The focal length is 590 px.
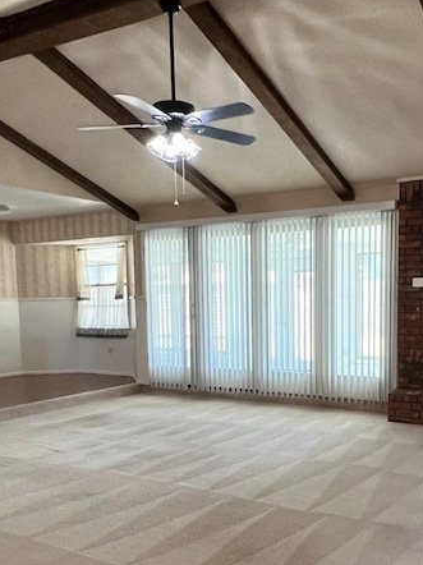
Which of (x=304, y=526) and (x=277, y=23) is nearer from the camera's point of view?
(x=304, y=526)

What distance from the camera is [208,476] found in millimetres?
4471

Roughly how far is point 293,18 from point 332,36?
1.13 ft

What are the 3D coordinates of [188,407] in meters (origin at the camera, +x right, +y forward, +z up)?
(-0.29, 7.52, -1.63)

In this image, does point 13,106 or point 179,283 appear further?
point 179,283

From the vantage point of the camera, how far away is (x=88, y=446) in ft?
18.2

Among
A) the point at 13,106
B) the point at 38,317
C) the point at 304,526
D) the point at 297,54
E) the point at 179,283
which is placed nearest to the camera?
the point at 304,526

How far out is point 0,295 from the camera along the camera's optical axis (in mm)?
10344

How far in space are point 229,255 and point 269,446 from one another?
3.32 metres

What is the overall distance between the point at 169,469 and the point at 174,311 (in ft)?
13.4

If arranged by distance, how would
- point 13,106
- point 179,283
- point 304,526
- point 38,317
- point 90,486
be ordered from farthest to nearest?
point 38,317, point 179,283, point 13,106, point 90,486, point 304,526

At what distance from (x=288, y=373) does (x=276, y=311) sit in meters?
0.82

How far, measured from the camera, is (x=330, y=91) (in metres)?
5.48

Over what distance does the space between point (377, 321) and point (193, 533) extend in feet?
13.5

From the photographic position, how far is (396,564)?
2.82 m

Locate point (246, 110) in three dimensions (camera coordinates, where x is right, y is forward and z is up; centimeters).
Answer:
(25, 419, 114)

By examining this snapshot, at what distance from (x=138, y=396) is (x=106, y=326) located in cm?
200

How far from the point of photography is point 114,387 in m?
8.55

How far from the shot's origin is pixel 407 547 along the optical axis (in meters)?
3.01

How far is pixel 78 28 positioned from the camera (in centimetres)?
507

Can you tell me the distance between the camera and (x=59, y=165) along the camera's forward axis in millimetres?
7839

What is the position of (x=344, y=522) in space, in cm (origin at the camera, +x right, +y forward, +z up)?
(82, 340, -148)

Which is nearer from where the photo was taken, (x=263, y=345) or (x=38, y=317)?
(x=263, y=345)
